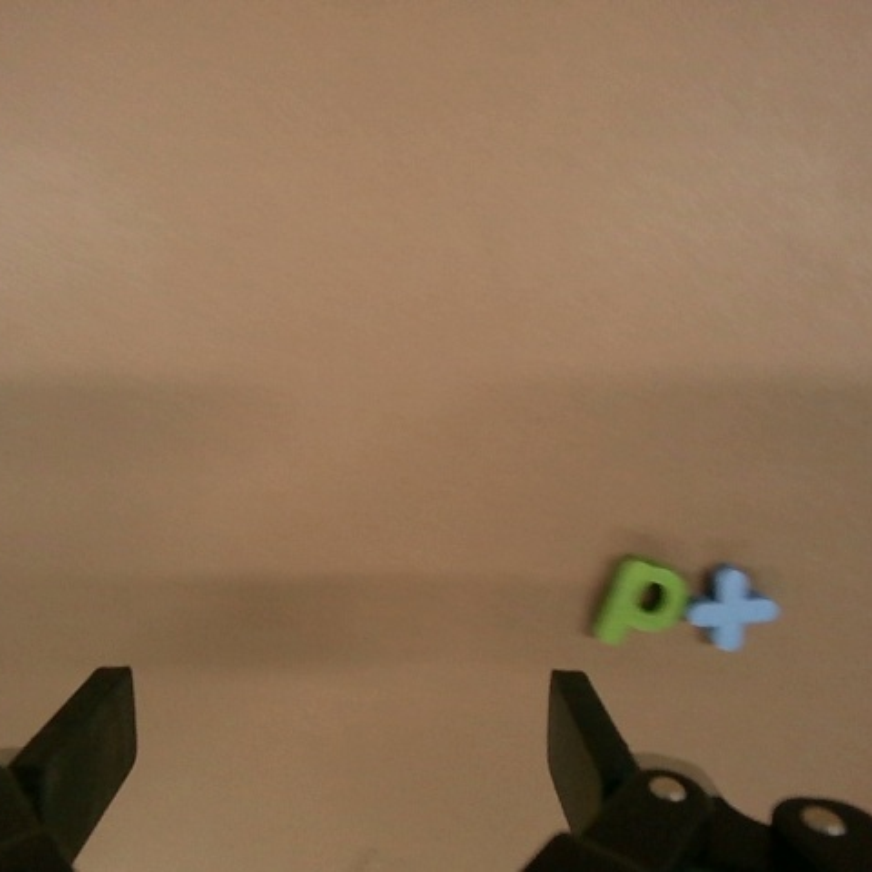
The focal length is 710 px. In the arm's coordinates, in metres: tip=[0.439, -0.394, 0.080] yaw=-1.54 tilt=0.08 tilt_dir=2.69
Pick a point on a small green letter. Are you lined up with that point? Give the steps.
Small green letter: at (624, 613)
Spot straight below the gripper: (365, 577)
Offset right in the picture ≈ 0.091 m
Offset up in the picture ≈ -0.012 m
Picture right, in the arm's axes = (cos(yaw), sin(yaw)) = (cos(-1.54), sin(-1.54)) = (0.031, -1.000)
Picture up, in the arm's axes = (-sin(yaw), cos(yaw)) = (1.000, 0.031)
Move = offset right × picture right + offset up × picture up = 0.091 × (0.031, -1.000) + (-0.012) × (1.000, 0.031) = (-0.009, -0.091) m
Target = tip + move = (0.439, -0.394) + (-0.009, -0.091) = (0.430, -0.485) m
Distance to move = √((-0.009)² + (-0.091)²) = 0.091 m
Lined up (within 0.02 m)? 0.091 ≥ 0.02, so no
